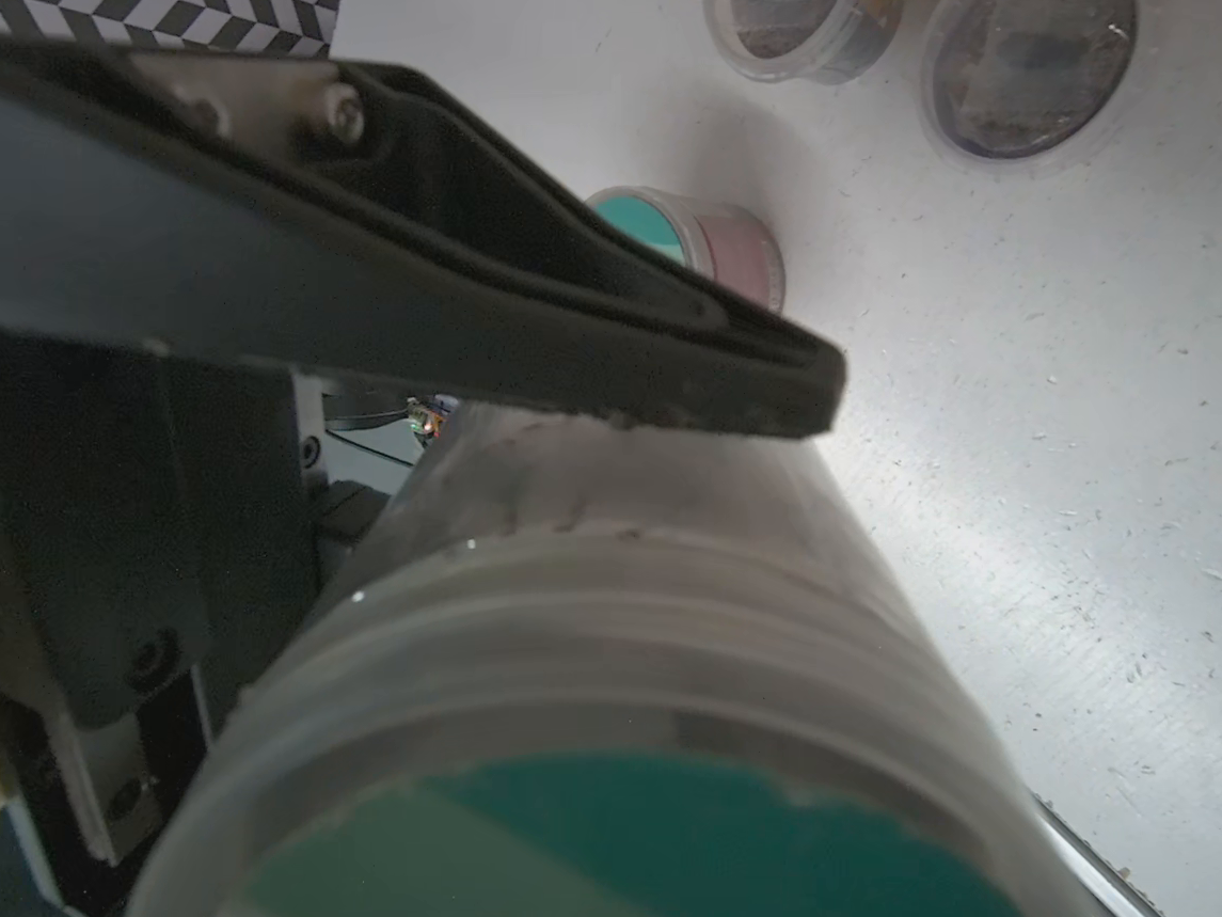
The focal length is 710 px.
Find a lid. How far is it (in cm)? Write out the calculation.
Position in the image: (1038, 16)
Endpoints: (939, 1), (1117, 90)
Apparent size = √((1117 - 939)² + (90 - 1)²) = 199 px
Physical size ≈ 6.0 cm
Depth = focal length · physical size / apparent size = 710 · 6.0 / 199 = 21.4 cm
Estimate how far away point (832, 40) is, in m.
0.26
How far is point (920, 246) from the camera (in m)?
0.31
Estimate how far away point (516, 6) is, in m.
0.42
